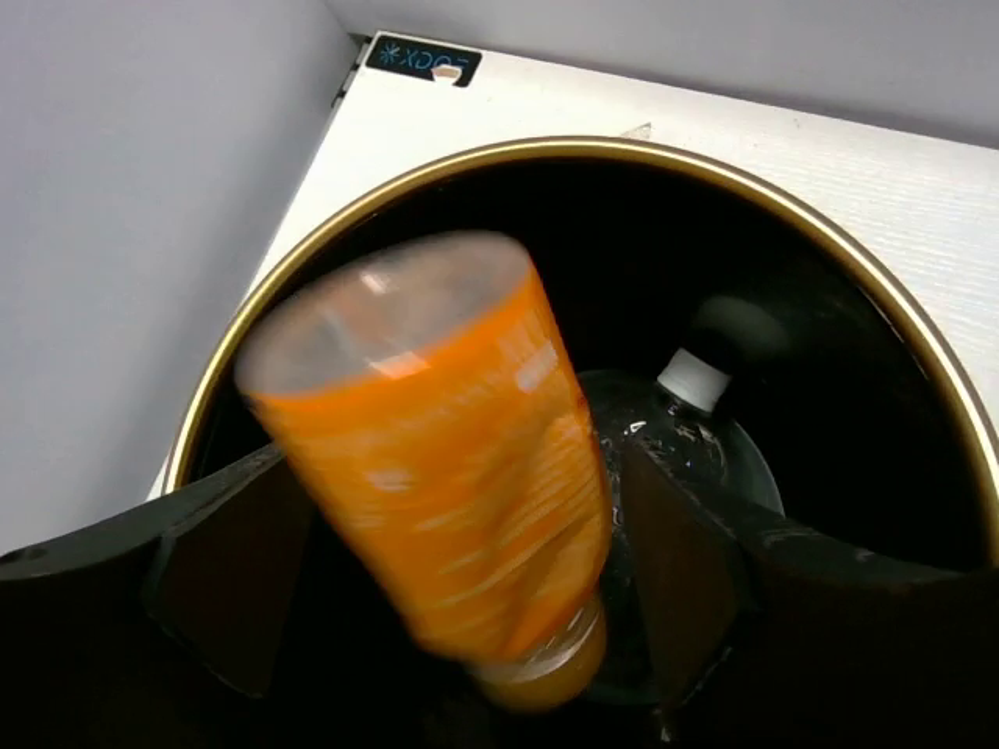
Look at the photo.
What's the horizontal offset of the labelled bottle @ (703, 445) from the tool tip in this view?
10.9 centimeters right, roughly.

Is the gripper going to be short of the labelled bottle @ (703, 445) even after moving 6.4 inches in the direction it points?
no

